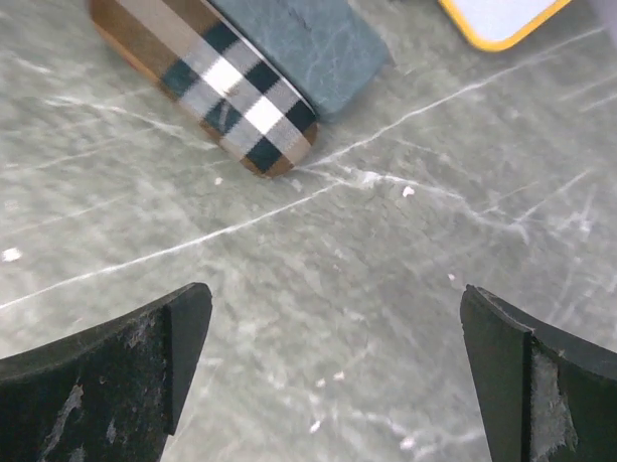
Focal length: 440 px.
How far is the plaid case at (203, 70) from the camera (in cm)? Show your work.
Actual span ≈ 5.7 cm
Edges: (176, 101), (238, 33)
Span in the image = sqrt((238 - 176)^2 + (101 - 33)^2) = 92 px
Depth = focal length * actual span / span in the image = 440 * 5.7 / 92 = 27.3 cm
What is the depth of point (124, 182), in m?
0.284
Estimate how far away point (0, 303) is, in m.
0.263
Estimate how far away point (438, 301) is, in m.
0.347
